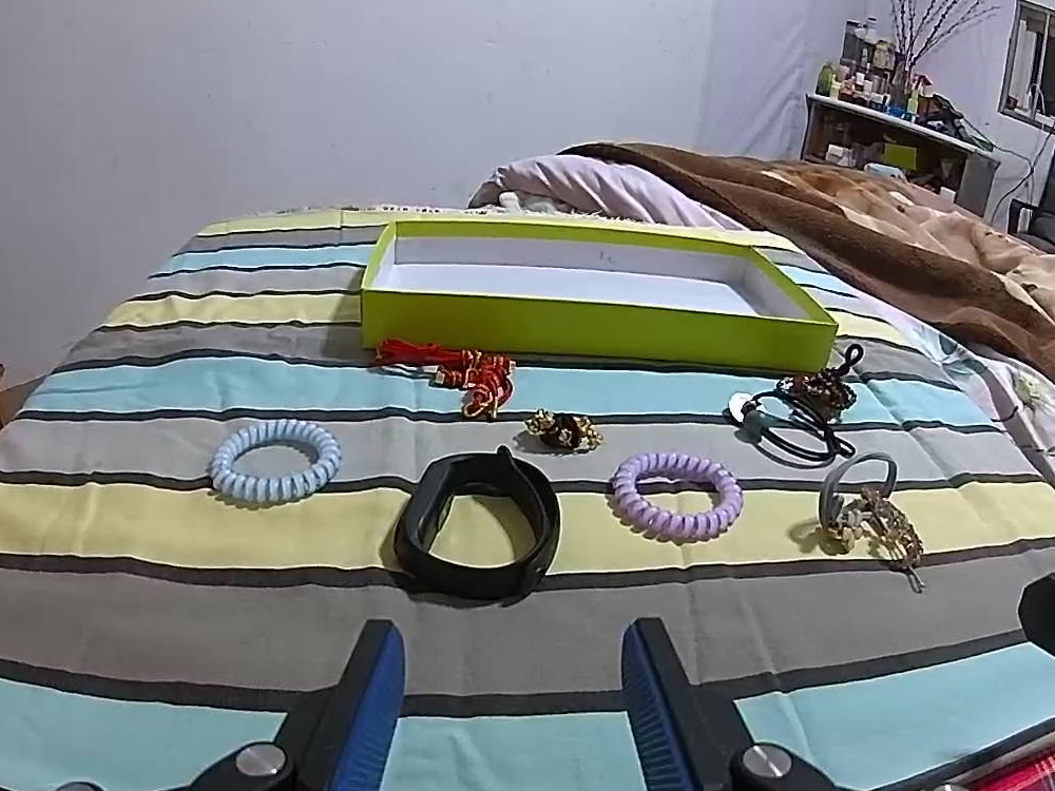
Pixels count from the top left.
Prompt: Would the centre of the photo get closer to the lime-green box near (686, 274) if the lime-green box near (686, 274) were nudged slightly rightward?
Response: No

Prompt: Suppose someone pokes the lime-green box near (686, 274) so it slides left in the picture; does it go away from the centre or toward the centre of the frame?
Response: Toward the centre

